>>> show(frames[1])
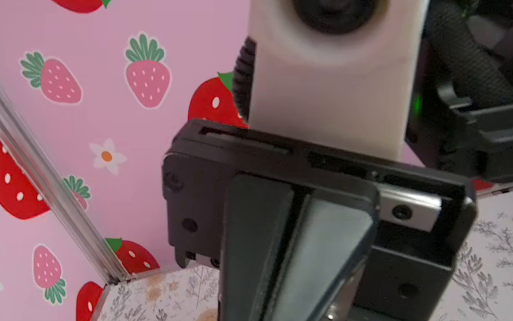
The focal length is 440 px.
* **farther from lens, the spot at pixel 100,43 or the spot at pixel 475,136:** The spot at pixel 100,43
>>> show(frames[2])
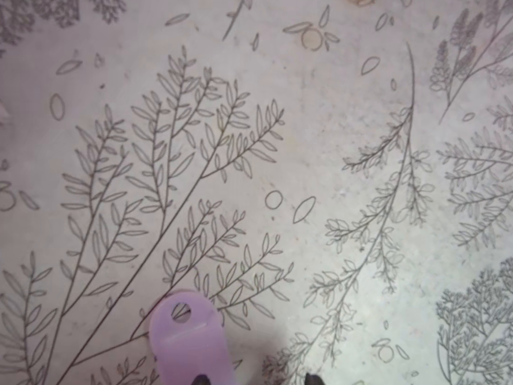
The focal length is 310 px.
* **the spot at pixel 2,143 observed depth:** 9.5 cm
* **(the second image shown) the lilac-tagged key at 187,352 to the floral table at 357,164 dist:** 8.4 cm
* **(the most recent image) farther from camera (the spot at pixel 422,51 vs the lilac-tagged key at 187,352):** The spot at pixel 422,51
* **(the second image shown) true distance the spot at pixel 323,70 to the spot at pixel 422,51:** 4.1 cm
